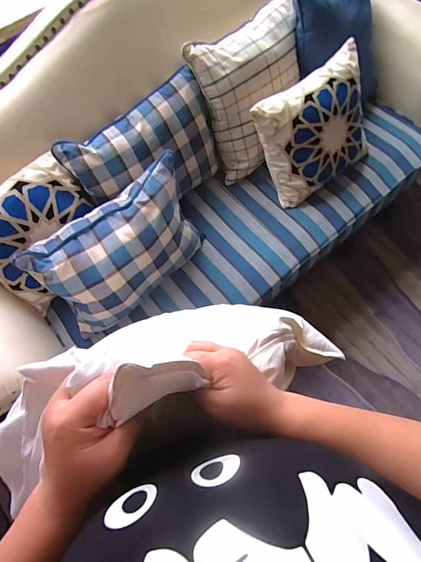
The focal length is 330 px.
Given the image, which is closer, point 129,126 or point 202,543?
point 202,543

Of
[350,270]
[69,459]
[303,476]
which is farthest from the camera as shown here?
[350,270]

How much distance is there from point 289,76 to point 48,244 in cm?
91.7

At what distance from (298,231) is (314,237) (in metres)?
0.058

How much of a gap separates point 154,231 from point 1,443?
0.576m

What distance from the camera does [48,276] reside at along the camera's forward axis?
82.9cm

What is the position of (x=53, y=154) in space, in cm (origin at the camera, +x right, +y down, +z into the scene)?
(-43.7, -35.2, 91.3)

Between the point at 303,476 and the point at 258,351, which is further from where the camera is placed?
the point at 258,351

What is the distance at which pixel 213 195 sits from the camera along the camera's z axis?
4.124 feet

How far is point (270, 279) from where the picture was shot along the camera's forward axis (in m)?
1.120

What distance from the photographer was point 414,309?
5.025 ft

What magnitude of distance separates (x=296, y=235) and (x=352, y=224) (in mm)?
216

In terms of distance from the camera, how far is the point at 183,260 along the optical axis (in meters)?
1.059

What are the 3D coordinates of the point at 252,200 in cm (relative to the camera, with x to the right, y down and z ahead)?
(16.0, -30.9, 125.3)

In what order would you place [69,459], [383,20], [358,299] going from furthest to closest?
[358,299], [383,20], [69,459]

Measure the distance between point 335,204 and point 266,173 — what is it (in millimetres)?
280

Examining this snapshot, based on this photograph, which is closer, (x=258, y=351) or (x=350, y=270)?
(x=258, y=351)

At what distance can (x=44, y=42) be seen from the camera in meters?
0.889

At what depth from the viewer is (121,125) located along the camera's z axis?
940 mm

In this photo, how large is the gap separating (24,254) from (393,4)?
1.481 meters

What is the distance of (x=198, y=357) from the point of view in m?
0.342

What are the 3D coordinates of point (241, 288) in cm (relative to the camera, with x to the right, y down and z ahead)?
(10.4, 2.5, 110.1)

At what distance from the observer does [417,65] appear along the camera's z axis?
121.6cm
